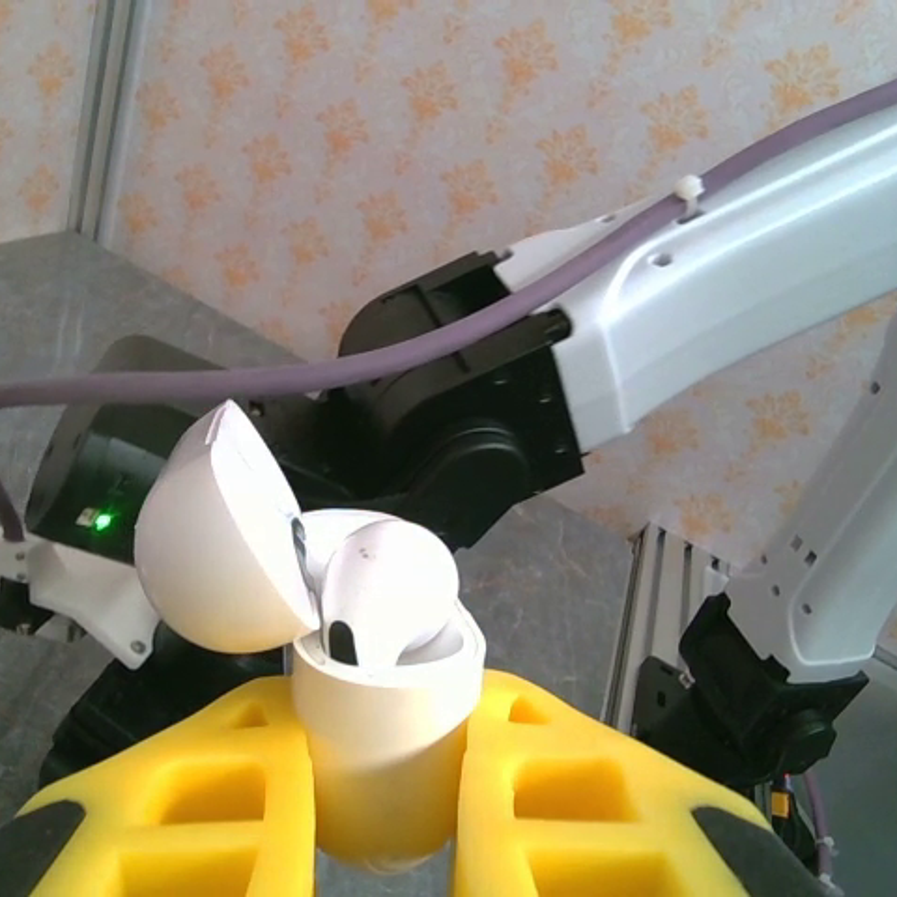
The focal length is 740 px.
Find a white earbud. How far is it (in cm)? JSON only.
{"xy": [389, 589], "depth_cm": 8.4}
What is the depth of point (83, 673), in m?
0.401
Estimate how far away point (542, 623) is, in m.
0.573
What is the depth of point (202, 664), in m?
0.276
